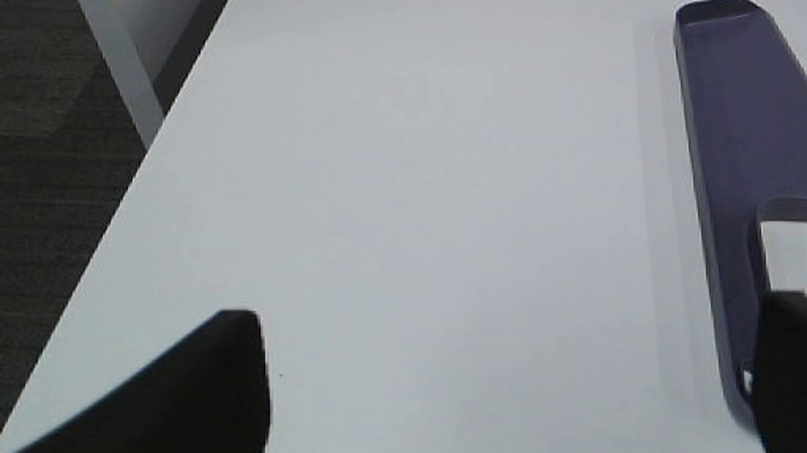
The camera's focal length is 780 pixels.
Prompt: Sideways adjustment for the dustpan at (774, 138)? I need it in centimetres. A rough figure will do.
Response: 18 cm right

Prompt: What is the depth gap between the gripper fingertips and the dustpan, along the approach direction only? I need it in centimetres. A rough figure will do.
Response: Approx. 37 cm

